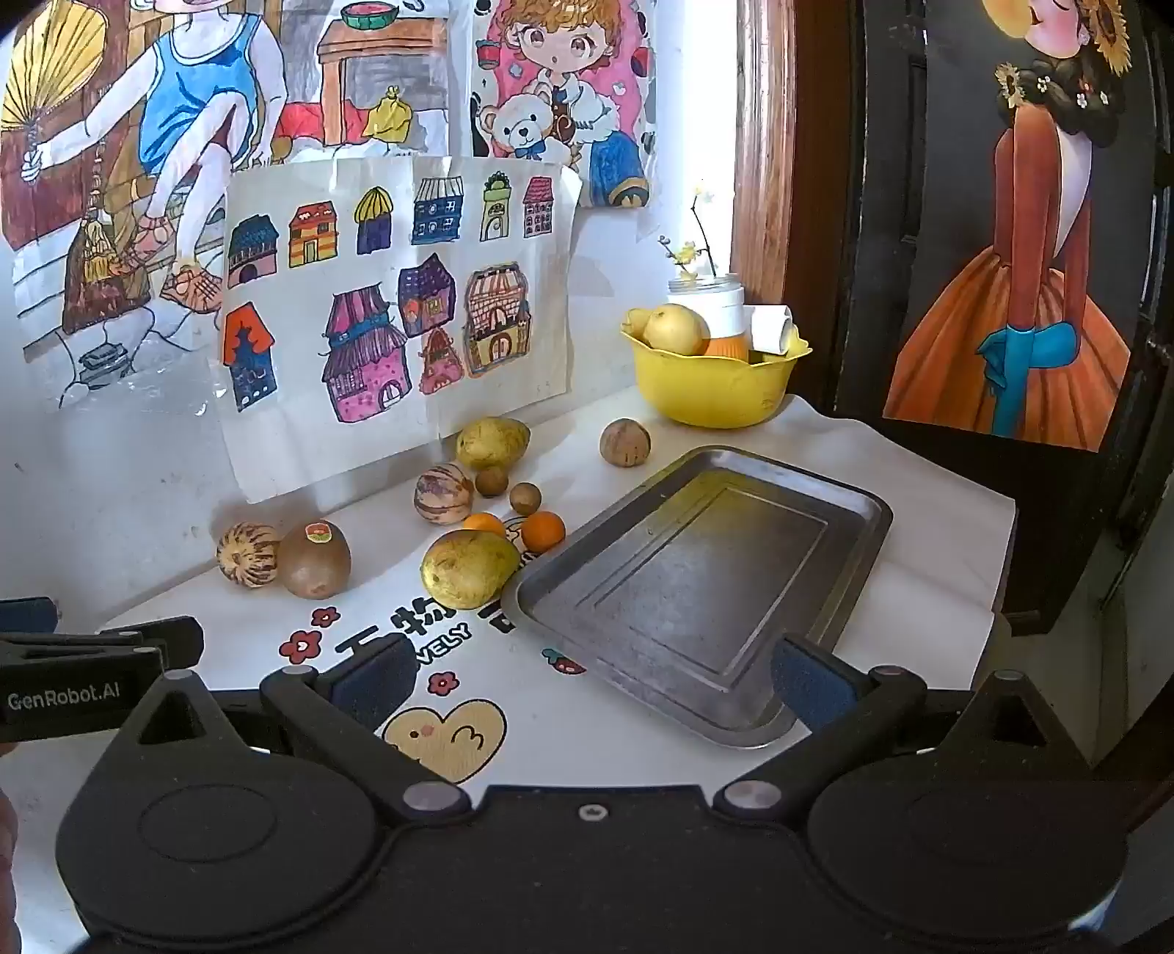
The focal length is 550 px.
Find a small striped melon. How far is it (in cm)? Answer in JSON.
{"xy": [442, 488], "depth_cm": 41.8}
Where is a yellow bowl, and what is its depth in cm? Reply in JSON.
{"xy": [703, 392], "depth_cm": 54.4}
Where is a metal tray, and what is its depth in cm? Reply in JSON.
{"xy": [674, 594], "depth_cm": 38.1}
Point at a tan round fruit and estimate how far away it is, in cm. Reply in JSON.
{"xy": [246, 551], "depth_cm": 34.0}
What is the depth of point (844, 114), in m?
0.583
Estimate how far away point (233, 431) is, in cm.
35.8
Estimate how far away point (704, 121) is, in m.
0.564
